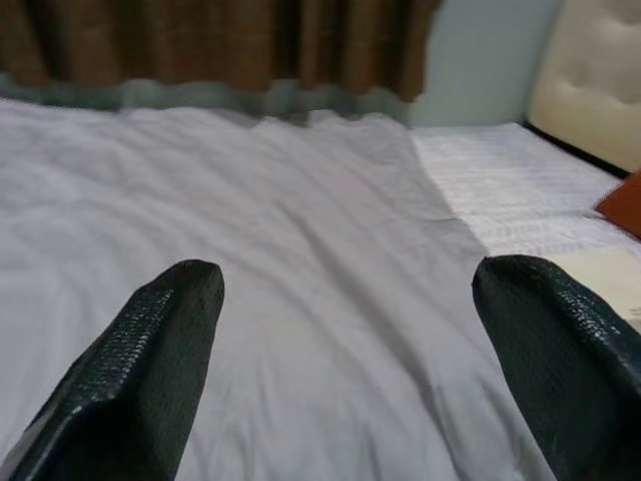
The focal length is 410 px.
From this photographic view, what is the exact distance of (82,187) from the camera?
698mm

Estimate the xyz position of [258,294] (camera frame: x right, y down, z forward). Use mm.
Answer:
(-81, 66, 504)

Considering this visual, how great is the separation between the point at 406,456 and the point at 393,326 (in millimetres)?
143

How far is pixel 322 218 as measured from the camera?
64.7 centimetres

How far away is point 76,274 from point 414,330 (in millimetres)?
425

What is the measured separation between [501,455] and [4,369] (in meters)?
0.476

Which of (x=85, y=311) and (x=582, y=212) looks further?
(x=582, y=212)

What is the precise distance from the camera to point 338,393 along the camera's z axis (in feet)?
1.271

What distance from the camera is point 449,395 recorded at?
1.322 feet

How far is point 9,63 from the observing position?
884mm

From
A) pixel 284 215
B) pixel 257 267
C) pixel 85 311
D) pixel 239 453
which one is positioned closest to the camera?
pixel 239 453

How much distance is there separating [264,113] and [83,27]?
0.434m

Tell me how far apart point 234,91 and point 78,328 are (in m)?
0.761

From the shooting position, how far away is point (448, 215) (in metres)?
0.705

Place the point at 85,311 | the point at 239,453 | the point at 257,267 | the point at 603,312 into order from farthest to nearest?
the point at 257,267
the point at 85,311
the point at 239,453
the point at 603,312

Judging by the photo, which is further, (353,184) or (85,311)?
(353,184)

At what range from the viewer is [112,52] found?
0.922 meters

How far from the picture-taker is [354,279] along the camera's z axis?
1.724ft

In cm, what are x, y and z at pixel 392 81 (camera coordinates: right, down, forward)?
(17.6, -41.1, 104.6)

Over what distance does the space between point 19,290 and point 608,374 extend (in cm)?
58.5

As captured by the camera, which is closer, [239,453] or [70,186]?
[239,453]

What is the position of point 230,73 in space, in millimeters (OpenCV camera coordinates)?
(-214, -384, 929)

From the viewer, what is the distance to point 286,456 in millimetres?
345
